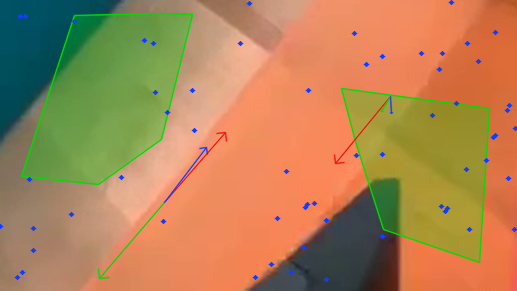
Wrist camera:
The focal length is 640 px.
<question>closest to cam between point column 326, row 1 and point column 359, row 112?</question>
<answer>Point column 326, row 1</answer>
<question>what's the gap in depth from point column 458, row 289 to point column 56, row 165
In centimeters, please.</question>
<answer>11.3 cm</answer>
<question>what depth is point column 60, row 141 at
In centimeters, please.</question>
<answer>31.8 cm</answer>
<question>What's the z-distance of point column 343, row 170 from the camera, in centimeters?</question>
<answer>23.1 cm</answer>
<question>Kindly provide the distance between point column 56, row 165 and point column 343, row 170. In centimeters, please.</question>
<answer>14.3 cm</answer>
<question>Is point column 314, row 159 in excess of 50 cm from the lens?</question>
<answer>No</answer>
